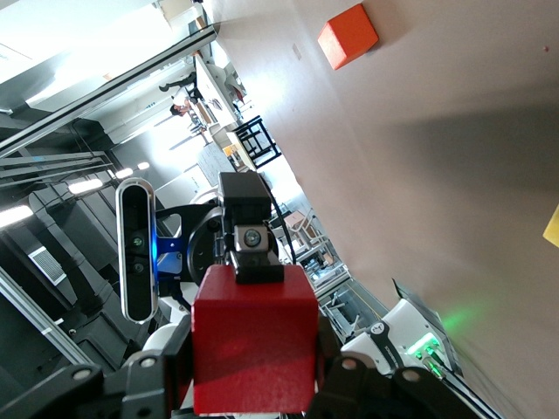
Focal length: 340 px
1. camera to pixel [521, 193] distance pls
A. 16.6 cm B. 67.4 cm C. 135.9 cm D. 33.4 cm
D
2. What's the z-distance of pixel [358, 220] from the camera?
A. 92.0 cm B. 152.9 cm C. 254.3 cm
A
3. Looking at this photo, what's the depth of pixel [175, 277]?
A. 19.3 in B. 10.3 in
B
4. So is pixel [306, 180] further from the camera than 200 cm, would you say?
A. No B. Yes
A
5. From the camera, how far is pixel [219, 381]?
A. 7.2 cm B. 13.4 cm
B
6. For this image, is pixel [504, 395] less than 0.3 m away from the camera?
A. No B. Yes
A
